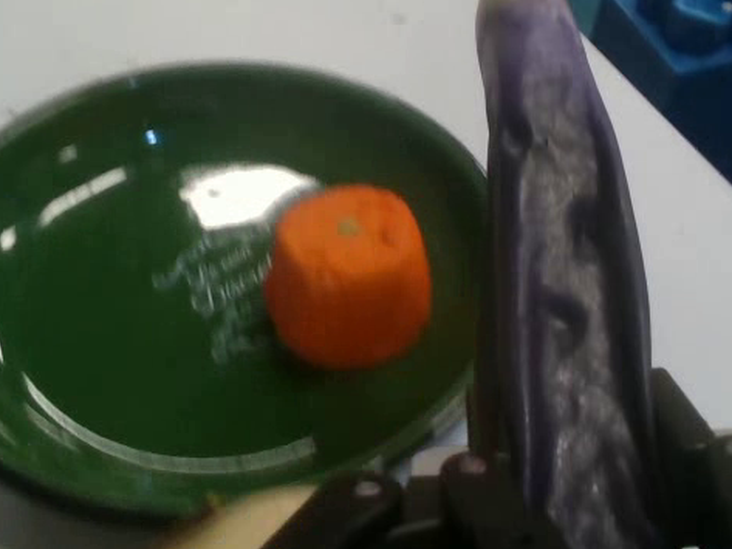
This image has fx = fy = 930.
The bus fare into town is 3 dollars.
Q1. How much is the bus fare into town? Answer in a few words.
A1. 3 dollars

Q2. For the eggplant at (x=562, y=289) and pixel (x=164, y=218), whose distance to the camera is larger?
A2. pixel (x=164, y=218)

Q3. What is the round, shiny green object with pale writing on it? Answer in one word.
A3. Plate

Q4. How far from the camera would you say pixel (x=14, y=436) is (inches)? Digits only.
A4. 12.4

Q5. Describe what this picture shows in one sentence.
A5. A rounded orange object sits on a shiny green dish on a white surface, with a long dark purple object close to the camera and part of a blue object in the corner.

Q6. From the camera's point of view, is pixel (x=158, y=461) or pixel (x=458, y=517) farther away?
A6. pixel (x=158, y=461)

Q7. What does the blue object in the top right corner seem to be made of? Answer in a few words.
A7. Hard plastic

Q8. quick q: the green plate at (x=42, y=320) under 30 inches from the cam? Reply YES or NO.
A8. YES

